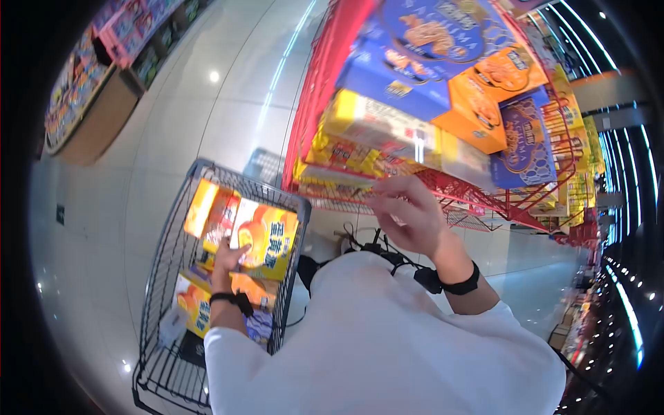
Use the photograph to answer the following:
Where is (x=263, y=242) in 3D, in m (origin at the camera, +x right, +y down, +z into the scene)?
(-0.279, 0.088, 0.627)

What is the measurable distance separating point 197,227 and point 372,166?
0.737 m

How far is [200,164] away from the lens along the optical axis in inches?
19.00

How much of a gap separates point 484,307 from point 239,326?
0.491 meters

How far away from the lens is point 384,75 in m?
0.280

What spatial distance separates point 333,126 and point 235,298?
1.568 feet

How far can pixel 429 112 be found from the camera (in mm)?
359

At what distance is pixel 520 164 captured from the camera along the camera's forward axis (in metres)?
0.395

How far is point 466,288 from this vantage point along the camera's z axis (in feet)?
1.004

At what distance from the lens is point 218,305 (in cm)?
39.4

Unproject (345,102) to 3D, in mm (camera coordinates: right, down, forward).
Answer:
(-11, -194, 334)

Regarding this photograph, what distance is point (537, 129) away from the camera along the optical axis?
0.343 m

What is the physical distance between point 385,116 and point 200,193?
0.585 metres

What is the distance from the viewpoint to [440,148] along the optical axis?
40.8cm

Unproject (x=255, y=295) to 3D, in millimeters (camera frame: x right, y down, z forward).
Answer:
(-370, 312, 719)

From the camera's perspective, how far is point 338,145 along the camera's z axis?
2.451 feet

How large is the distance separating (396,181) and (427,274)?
0.199 m
